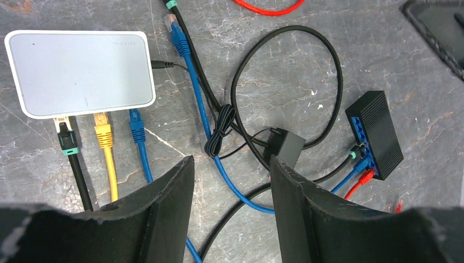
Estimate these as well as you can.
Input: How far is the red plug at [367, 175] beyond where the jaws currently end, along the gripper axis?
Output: approx. 4.6 in
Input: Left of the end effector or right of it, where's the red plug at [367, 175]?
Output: right
